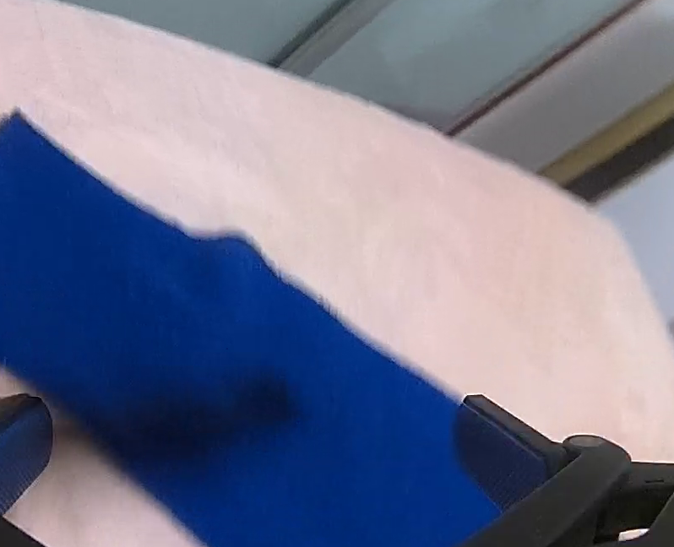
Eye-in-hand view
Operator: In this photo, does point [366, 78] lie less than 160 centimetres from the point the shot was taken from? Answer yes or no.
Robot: yes
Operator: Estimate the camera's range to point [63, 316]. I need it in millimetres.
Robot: about 147 millimetres
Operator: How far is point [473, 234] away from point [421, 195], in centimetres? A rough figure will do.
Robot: about 5 centimetres
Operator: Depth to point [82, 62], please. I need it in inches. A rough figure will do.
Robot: about 7 inches
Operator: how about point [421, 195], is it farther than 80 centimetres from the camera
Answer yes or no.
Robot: no
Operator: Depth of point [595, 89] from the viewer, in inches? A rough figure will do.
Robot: about 57 inches
